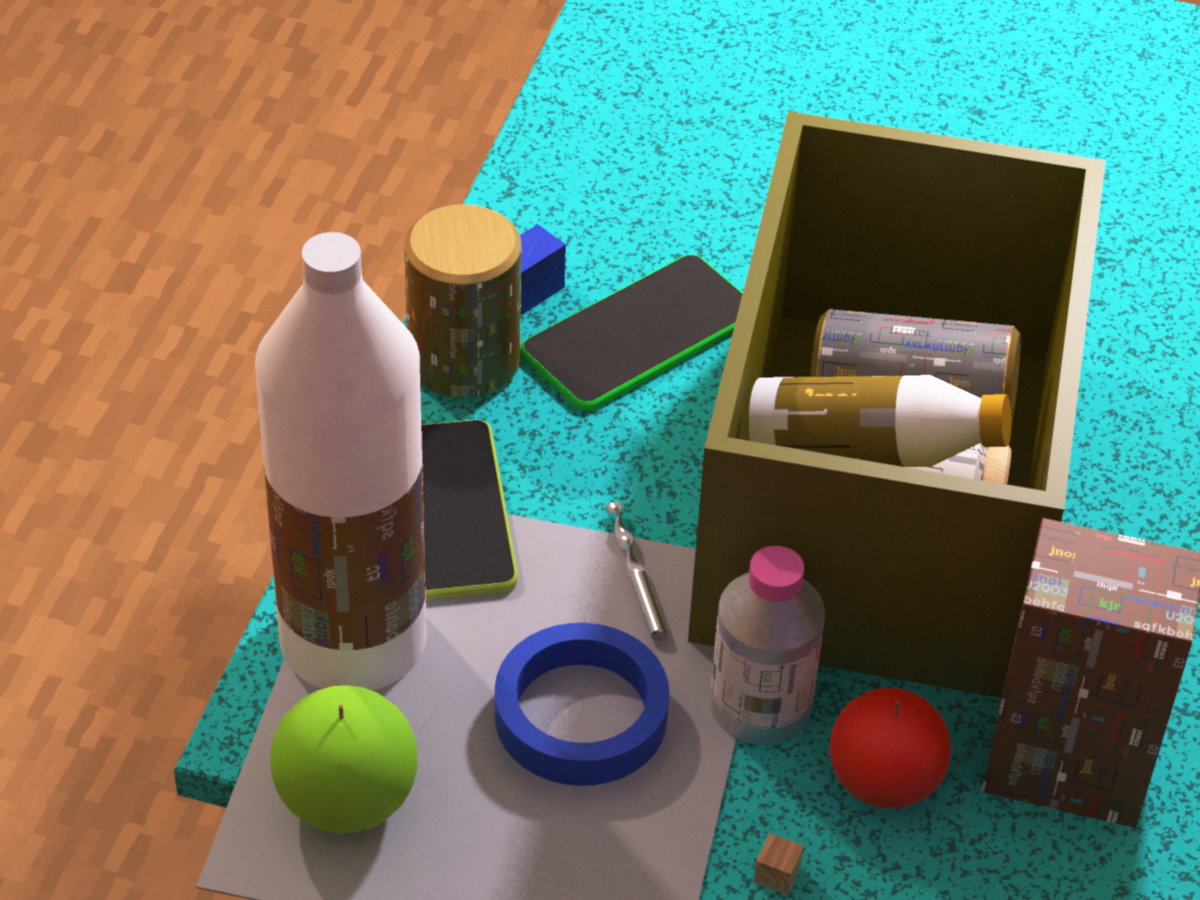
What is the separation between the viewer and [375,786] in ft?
4.80

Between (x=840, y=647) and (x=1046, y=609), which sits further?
(x=840, y=647)

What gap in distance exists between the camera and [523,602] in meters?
1.63

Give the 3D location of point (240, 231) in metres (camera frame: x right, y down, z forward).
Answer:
(-0.409, -0.248, 3.047)

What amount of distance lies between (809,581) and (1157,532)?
26.8 cm

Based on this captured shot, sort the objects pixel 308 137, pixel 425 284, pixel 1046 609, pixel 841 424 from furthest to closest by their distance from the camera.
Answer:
pixel 308 137 > pixel 425 284 > pixel 841 424 > pixel 1046 609

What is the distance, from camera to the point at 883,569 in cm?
152.9

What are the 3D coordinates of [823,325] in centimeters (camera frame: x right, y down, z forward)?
(13.7, -7.6, 164.0)

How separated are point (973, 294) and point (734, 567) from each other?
31.0 centimetres

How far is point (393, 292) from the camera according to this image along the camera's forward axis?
298.5cm

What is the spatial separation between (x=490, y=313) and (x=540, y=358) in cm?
8.1

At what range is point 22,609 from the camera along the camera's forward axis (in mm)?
2657

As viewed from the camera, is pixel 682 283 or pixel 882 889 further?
pixel 682 283

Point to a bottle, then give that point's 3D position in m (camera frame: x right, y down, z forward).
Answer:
[767,649], at (0.094, 0.111, 1.497)

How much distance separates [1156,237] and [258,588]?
3.698 ft

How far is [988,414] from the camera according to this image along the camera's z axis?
1.53 m

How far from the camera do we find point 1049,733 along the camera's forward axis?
4.888ft

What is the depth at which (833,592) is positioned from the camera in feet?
5.09
